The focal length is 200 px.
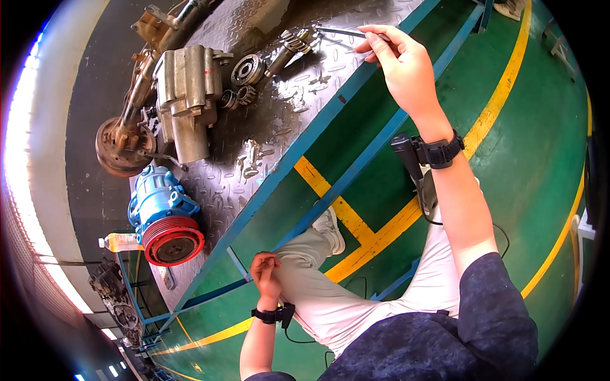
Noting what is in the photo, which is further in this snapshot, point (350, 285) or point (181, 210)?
point (350, 285)

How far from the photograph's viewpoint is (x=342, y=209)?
93.7 centimetres

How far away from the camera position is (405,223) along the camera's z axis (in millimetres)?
797

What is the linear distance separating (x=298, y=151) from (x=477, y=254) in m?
0.315

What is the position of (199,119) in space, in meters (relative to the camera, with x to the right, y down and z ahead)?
(-0.185, -0.110, 0.301)

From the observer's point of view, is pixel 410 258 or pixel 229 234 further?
pixel 410 258

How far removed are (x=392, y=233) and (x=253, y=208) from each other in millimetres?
742

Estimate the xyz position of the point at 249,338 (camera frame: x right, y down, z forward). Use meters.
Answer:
(-0.131, 0.389, 0.348)

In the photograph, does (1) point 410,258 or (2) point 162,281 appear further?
(1) point 410,258

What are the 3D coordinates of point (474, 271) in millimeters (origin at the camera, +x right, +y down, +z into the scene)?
(243, 129, 171)

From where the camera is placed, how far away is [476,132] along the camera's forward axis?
0.643m

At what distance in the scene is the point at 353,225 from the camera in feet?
2.994

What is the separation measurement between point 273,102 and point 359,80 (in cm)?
13.5

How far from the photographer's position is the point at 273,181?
29.0 centimetres

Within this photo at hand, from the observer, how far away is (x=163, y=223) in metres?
0.260

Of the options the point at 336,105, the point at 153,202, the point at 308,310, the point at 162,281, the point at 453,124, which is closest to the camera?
the point at 336,105

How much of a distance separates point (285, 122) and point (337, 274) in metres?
0.885

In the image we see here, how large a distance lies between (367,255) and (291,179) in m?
0.583

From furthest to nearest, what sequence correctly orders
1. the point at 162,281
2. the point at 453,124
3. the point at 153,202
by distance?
the point at 453,124 > the point at 162,281 > the point at 153,202

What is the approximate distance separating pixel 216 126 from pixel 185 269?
35.5cm

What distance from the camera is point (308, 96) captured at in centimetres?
25.6

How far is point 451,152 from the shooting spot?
0.598 ft

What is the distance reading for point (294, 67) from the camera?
0.275 meters
